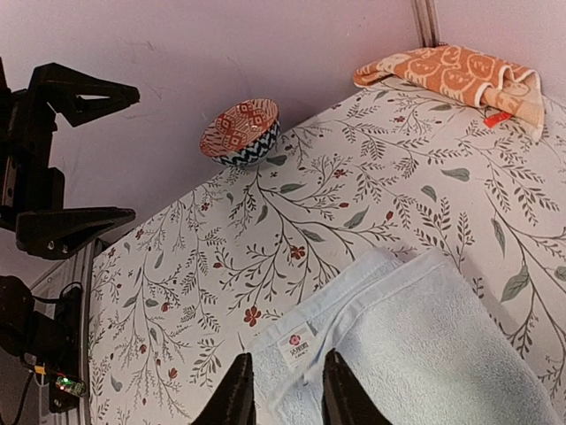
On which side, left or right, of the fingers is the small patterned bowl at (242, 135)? Left
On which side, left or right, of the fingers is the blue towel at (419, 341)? Right
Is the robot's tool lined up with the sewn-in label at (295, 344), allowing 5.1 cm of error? No
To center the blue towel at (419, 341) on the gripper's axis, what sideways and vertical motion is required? Right: 9.1 cm, then down: 7.0 cm
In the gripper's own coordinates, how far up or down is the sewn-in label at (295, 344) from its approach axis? Down: 10.8 cm
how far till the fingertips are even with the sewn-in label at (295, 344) 9.8 cm
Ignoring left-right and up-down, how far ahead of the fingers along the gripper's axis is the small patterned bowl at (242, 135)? 38.1 cm
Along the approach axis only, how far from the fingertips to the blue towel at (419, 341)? 6.1 cm
